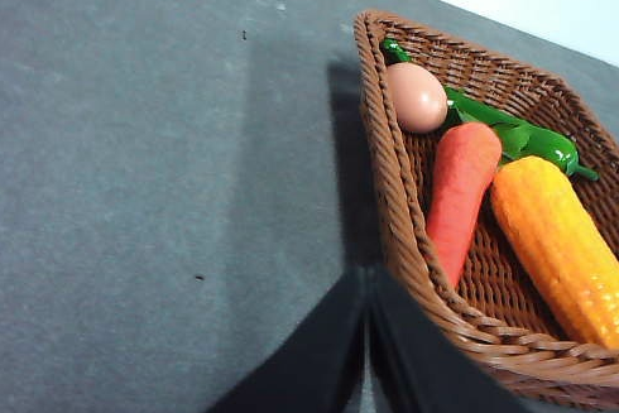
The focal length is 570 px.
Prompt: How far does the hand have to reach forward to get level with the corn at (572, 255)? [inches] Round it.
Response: Approx. 6 in

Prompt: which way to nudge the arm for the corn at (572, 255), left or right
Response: Right

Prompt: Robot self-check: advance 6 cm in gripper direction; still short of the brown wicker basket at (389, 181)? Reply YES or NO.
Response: YES

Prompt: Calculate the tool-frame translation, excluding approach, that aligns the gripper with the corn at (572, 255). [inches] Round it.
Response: Right: 4 in, then down: 4 in

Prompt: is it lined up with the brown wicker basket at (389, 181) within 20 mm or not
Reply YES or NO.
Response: NO

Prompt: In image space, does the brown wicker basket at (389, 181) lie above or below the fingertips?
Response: Above

